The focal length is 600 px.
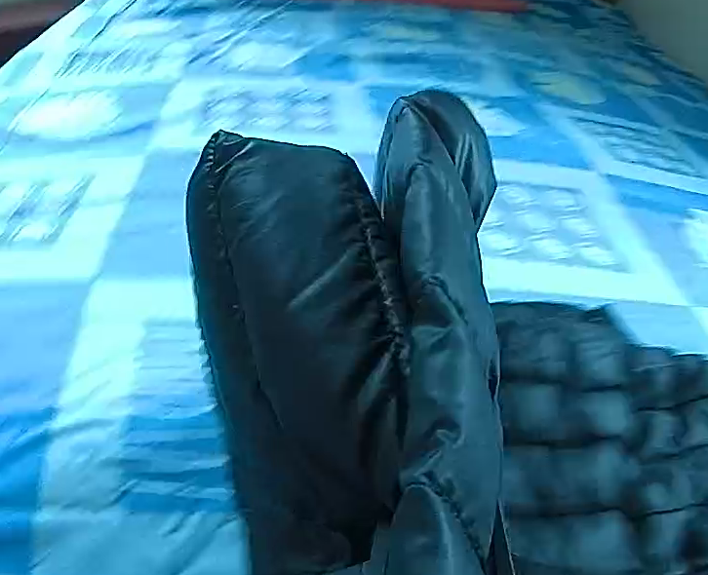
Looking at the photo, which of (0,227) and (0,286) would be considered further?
(0,227)

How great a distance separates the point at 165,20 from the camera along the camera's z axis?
0.976 meters

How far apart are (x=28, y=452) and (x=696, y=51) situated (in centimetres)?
154.3

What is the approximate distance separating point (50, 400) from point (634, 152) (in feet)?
2.352

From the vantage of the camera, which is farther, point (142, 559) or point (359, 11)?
point (359, 11)

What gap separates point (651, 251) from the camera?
53.8cm

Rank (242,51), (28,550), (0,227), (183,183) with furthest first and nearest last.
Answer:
(242,51), (183,183), (0,227), (28,550)

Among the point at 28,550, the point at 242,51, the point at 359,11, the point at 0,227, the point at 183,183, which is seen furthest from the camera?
the point at 359,11

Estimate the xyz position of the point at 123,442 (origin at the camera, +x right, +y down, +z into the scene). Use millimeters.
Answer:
(-129, 80, 305)

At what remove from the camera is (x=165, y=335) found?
0.372m

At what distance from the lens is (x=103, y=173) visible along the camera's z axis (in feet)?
1.733

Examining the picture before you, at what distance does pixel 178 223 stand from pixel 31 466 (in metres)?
0.241

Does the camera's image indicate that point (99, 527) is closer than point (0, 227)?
Yes

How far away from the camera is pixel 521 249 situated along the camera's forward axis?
0.503 meters

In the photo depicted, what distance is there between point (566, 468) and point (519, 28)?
3.737ft

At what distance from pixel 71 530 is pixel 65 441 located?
0.056m

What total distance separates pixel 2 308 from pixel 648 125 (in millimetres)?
871

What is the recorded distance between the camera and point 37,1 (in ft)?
4.815

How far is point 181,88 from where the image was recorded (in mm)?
709

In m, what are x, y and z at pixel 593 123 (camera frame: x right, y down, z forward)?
(0.328, -0.242, 0.781)

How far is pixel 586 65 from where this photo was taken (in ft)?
3.428

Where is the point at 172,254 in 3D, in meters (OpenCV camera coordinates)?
(-0.137, -0.027, 0.439)

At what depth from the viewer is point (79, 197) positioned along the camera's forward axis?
0.493m
